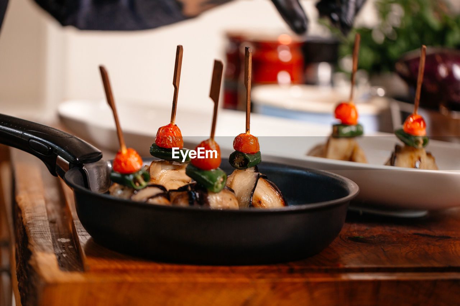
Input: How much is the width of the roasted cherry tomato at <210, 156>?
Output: 1.0 inches
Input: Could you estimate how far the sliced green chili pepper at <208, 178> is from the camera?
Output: 22.6 inches
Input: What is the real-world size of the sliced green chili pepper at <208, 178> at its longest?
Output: 1.3 inches
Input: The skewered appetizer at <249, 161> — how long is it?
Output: 5.5 inches
